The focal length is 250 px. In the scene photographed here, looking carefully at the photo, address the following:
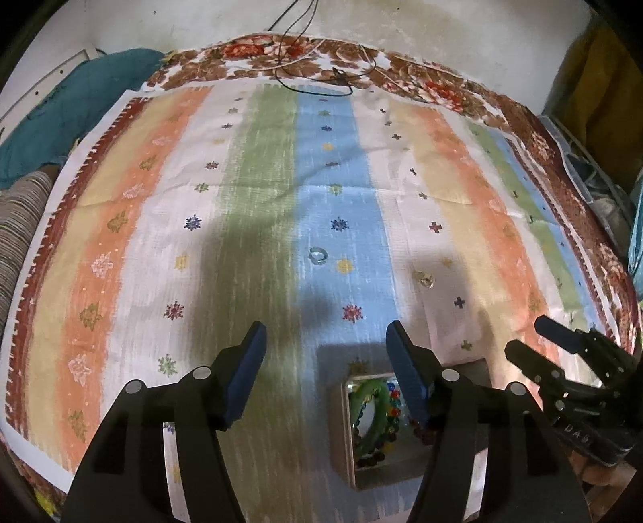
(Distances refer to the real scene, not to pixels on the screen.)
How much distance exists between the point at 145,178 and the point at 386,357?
42.7 cm

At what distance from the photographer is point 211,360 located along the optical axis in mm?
204

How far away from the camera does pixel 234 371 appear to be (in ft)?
0.27

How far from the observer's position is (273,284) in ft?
0.84

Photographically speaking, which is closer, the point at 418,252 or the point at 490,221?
the point at 418,252

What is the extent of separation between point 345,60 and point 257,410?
2.984 ft

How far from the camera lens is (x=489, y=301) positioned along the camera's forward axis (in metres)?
0.29

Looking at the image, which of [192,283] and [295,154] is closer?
[192,283]

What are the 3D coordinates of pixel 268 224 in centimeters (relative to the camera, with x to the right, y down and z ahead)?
(-7.0, -5.1, 29.4)

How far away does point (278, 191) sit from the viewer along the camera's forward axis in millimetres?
322

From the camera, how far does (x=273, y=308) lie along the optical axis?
244 mm

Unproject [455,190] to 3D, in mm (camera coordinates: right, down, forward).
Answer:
(234, -137, 390)

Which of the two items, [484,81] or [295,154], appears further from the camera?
[484,81]

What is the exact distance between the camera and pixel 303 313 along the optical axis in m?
0.25

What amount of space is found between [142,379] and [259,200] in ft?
0.84

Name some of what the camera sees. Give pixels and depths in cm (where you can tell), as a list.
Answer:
- green jade-like bangle [371, 414]
- striped multicolour cloth [281, 180]: 33.4 cm
- thin black cable [317, 81]

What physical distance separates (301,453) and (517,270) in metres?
0.42

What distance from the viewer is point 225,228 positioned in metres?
0.28
